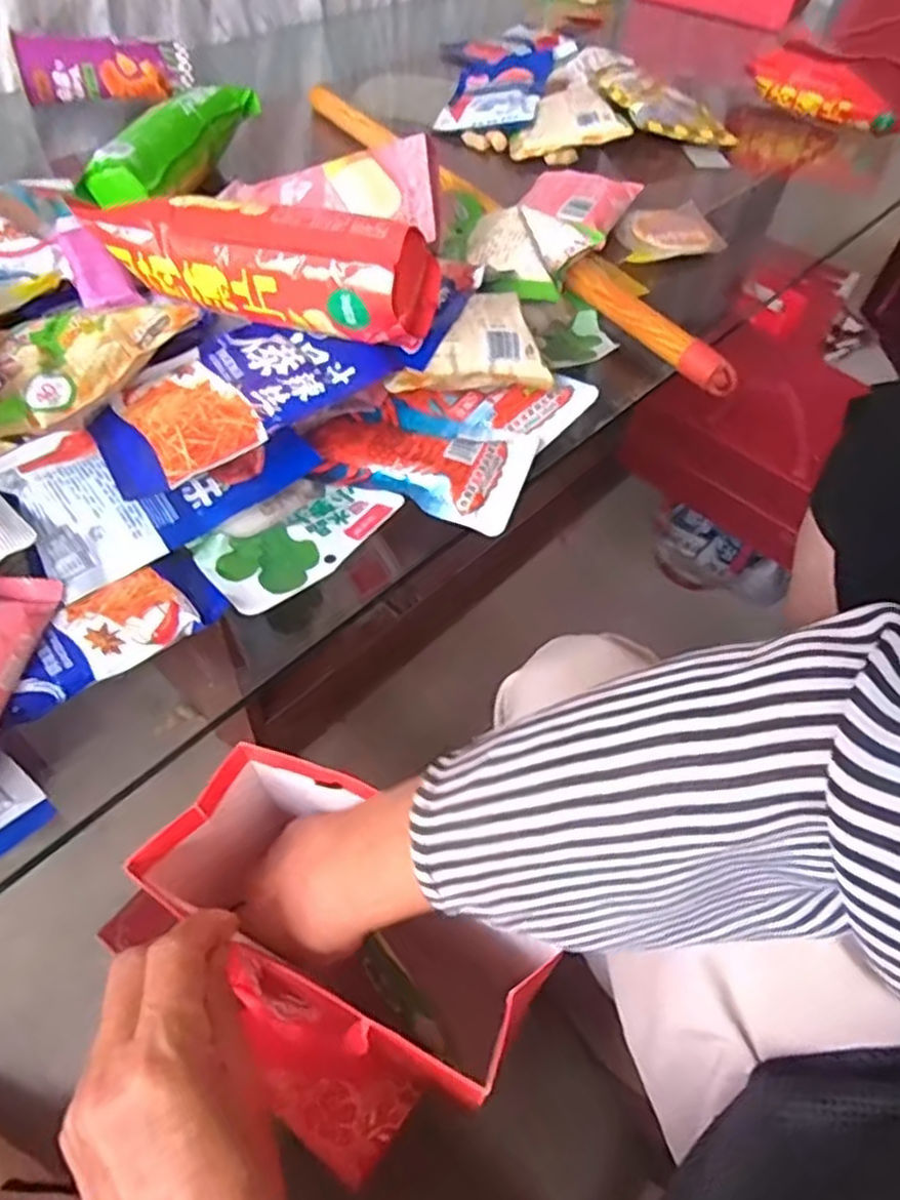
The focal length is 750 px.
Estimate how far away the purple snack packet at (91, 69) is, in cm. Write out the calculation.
Edges: (18, 69), (194, 78)
Real size ≈ 18.6 cm
Size in the image = √((194 − 18)² + (78 − 69)²) = 176 px
Depth = focal length × real size / size in the image = 750 × 18.6 / 176 = 79.3 cm
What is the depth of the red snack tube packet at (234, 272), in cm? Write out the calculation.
Edges: (74, 216), (442, 274)
Real size ≈ 22.6 cm
Size in the image = √((442 − 74)² + (274 − 216)²) = 373 px
Depth = focal length × real size / size in the image = 750 × 22.6 / 373 = 45.4 cm
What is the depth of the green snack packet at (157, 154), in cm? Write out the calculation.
Edges: (99, 207), (250, 87)
Real size ≈ 17.0 cm
Size in the image = √((250 − 99)² + (207 − 87)²) = 193 px
Depth = focal length × real size / size in the image = 750 × 17.0 / 193 = 66.1 cm
